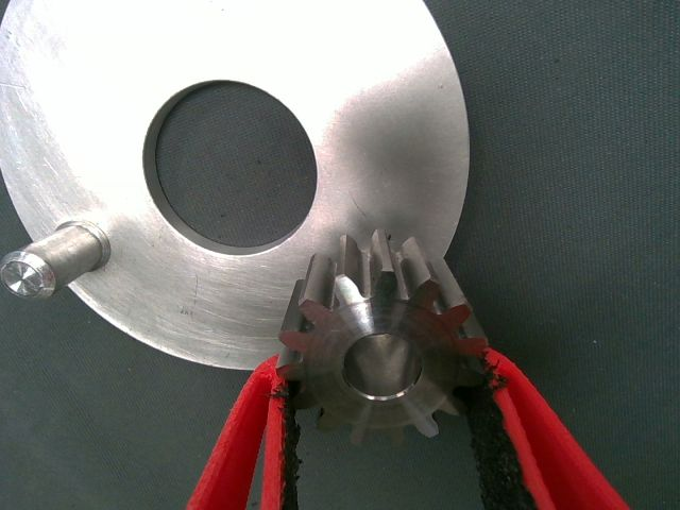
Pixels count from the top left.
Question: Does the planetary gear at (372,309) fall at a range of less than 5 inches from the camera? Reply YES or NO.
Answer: YES

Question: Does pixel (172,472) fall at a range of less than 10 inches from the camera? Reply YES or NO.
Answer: YES

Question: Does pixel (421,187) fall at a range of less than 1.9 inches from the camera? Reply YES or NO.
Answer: NO

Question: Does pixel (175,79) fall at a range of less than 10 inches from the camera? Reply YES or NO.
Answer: YES

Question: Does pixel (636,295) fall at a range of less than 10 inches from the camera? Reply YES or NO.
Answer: YES

